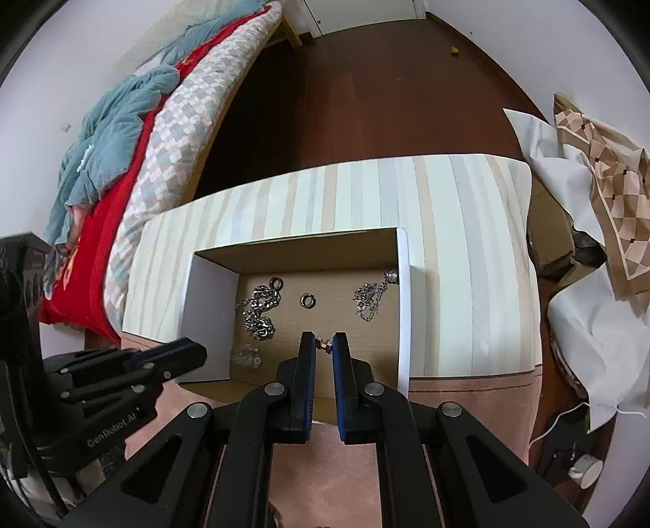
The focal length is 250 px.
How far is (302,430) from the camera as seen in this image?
0.063 metres

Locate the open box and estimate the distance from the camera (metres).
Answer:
(211,292), 0.225 metres

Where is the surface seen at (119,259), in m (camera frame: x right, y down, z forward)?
(-0.386, -0.030, 0.358)

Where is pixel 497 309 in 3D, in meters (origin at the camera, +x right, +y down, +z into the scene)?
(0.145, 0.028, 0.170)

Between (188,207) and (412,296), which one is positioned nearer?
(412,296)

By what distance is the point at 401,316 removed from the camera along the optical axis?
0.427 ft

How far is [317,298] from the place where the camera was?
22.8cm

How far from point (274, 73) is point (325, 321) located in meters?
1.769

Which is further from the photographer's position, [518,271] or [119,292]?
[119,292]

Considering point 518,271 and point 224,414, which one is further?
point 518,271

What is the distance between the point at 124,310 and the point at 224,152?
40.63 inches

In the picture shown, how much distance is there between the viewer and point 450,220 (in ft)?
0.674

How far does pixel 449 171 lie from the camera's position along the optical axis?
0.217 meters

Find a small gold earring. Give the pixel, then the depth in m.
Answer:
(325, 345), 0.214 m

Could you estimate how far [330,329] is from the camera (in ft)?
0.712

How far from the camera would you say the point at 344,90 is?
0.965 meters

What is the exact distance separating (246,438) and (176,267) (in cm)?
33.1

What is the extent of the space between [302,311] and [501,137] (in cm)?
96.0

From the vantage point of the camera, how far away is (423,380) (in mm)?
178
